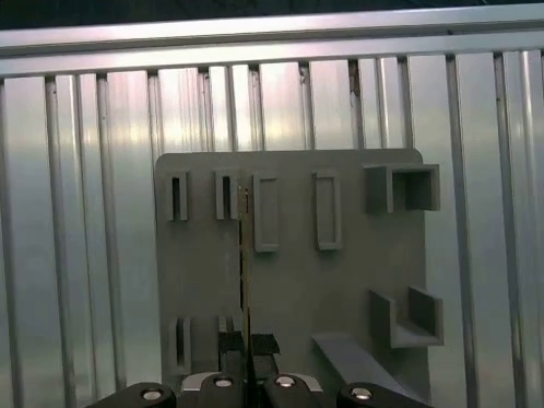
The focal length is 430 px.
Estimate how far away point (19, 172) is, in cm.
33.4
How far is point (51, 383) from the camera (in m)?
0.333
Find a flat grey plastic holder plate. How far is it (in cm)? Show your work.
Position in the image: (291, 278)
Endpoints: (158, 277), (424, 272)
Apparent size = √((424 - 158)² + (277 - 272)²) = 266 px
Actual size ≈ 20.6 cm
Depth = focal length · actual size / apparent size = 430 · 20.6 / 266 = 33.3 cm
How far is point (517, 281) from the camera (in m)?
0.344
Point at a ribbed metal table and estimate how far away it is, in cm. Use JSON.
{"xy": [33, 245], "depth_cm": 33.3}
